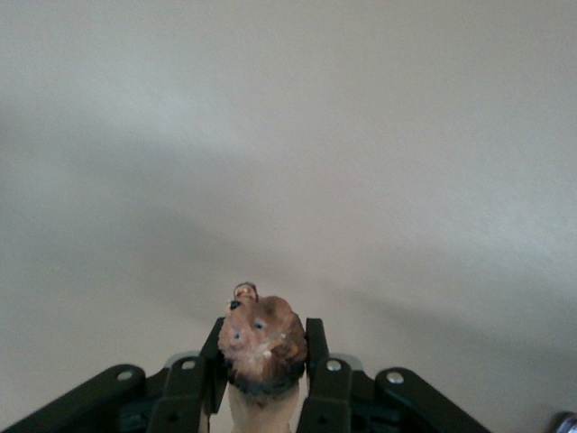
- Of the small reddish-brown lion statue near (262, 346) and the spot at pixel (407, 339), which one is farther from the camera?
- My answer is the spot at pixel (407, 339).
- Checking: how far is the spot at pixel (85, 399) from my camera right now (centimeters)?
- 9.9 centimeters, roughly.
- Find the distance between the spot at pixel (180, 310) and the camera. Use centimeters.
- It's about 31.6 centimeters away.
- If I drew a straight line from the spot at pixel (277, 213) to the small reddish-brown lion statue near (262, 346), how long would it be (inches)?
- Roughly 7.3 inches in a straight line.
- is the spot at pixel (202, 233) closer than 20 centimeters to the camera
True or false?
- False
